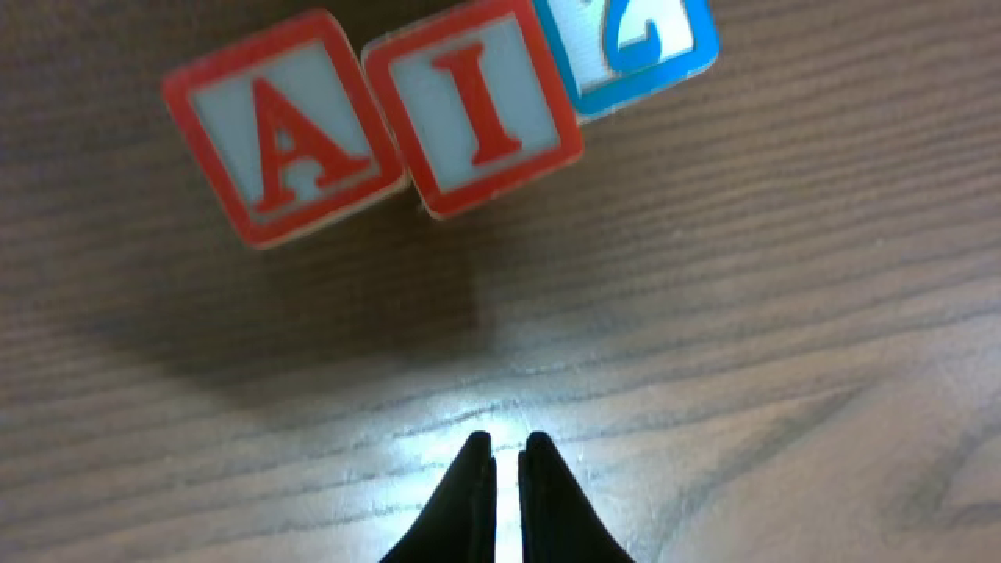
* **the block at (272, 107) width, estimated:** 3.0cm
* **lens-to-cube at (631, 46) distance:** 8.8cm
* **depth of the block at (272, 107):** 8.1cm
